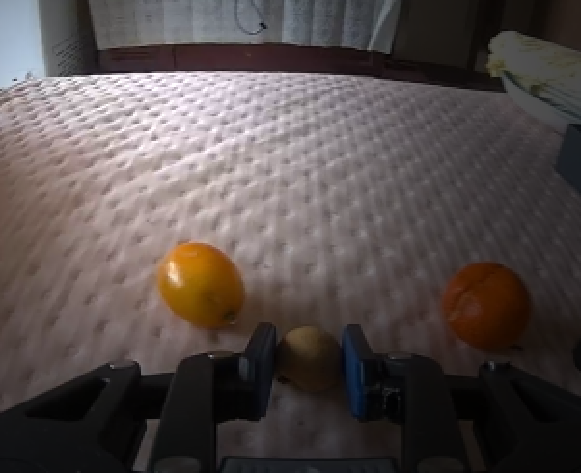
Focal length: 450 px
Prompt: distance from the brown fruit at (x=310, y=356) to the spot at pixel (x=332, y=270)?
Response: 8.0 cm

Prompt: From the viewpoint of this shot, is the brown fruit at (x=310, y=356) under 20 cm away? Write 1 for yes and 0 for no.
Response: 1

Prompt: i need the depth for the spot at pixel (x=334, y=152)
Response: 31.4 cm

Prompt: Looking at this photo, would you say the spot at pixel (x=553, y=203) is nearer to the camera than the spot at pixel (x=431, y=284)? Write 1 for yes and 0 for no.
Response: 0

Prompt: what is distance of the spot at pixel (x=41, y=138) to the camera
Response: 31.4 cm

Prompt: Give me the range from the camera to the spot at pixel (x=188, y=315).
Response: 17.2 cm

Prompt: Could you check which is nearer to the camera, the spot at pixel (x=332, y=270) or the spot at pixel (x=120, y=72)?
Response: the spot at pixel (x=332, y=270)

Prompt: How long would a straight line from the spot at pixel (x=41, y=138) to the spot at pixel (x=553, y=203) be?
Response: 39.4 cm

